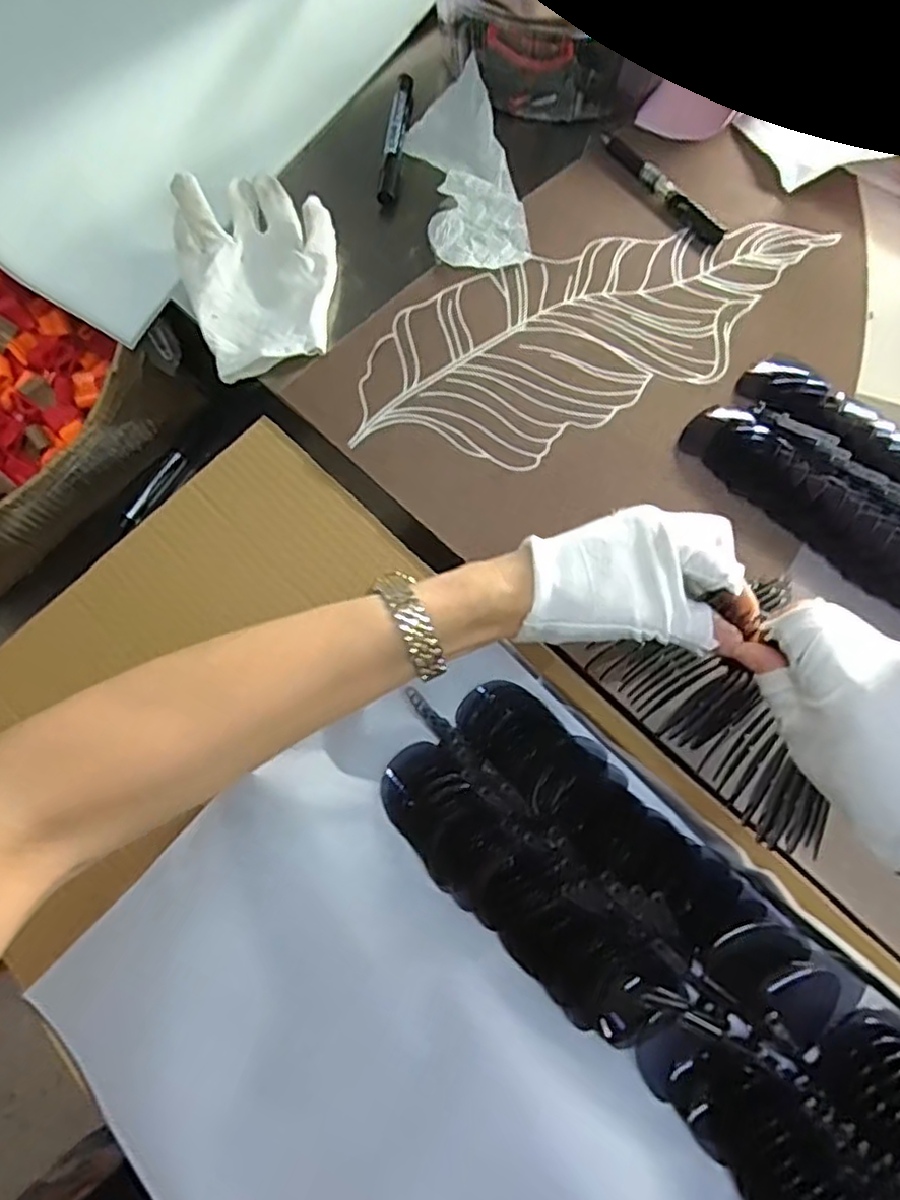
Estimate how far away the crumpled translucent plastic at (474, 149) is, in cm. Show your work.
Edge pixels: (468, 57), (530, 257)
Physical size across the view ~ 16.0 cm
Apparent size = sqrt((530 - 468)**2 + (257 - 57)**2) = 209 px
Focal length ~ 690 px
Distance from the camera = focal length * physical size / apparent size = 690 * 16.0 / 209 = 52.8 cm
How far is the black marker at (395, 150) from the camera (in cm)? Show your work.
Edge pixels: (407, 74), (383, 211)
Physical size across the view ~ 11.1 cm
Apparent size = sqrt((407 - 383)**2 + (211 - 74)**2) = 139 px
Distance from the camera = focal length * physical size / apparent size = 690 * 11.1 / 139 = 55.1 cm
